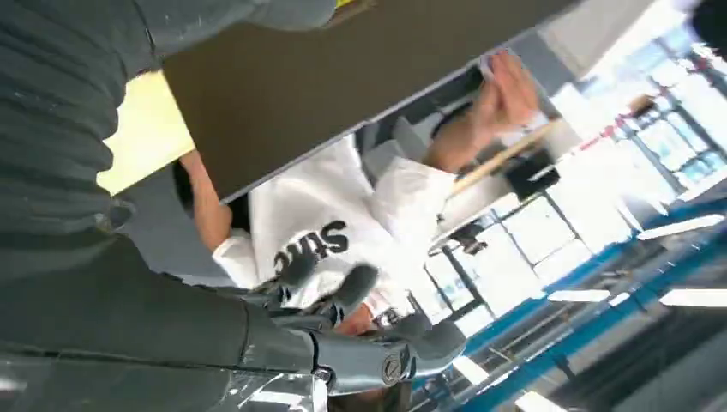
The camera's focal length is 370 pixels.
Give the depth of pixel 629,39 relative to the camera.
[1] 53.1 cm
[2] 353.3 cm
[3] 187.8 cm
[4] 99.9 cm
1
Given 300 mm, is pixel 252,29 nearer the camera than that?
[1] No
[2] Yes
1
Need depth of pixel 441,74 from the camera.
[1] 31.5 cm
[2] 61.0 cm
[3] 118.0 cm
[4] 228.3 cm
1
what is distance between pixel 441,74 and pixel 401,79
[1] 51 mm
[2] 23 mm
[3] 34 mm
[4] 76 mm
3
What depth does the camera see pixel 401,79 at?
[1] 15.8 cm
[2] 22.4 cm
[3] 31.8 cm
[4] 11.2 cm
3
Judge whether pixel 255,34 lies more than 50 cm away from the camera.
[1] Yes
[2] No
2
